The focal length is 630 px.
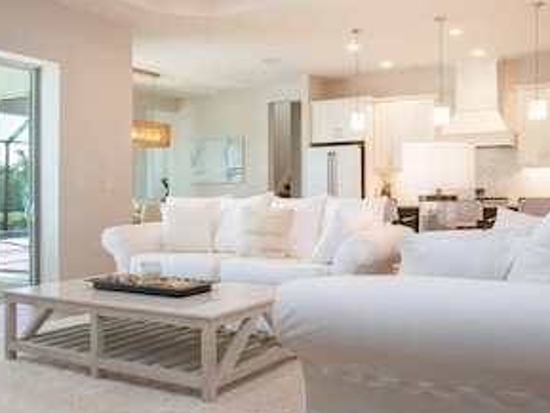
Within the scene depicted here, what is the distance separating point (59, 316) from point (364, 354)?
127 inches

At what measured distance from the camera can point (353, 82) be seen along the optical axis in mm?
9926

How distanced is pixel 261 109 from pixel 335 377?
8.95 metres

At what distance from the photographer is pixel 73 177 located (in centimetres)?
592

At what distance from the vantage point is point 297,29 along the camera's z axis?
6.65 meters

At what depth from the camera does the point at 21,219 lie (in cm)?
584

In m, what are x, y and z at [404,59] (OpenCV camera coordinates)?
(1.73, -1.99, 8.41)

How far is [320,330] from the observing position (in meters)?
1.70

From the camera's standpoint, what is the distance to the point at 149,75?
8.86m

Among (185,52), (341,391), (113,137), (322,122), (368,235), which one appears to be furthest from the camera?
(322,122)

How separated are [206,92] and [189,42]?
372 centimetres

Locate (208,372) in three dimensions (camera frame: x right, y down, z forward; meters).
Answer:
(-0.30, 0.72, 2.80)

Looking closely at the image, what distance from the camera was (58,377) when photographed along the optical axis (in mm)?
3123

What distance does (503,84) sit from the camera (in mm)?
8353

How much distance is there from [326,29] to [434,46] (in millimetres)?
1628

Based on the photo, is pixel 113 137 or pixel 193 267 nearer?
pixel 193 267

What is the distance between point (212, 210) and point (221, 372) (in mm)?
2531

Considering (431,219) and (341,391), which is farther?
(431,219)

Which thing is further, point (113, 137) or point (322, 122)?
point (322, 122)

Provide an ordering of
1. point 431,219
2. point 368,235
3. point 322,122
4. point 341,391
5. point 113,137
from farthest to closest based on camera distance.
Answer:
point 322,122 > point 113,137 > point 431,219 > point 368,235 > point 341,391

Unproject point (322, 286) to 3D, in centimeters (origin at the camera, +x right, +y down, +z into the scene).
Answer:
(13, 21, 174)

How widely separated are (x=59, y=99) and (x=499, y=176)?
5771 millimetres

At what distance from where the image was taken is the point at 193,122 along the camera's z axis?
11.4 metres
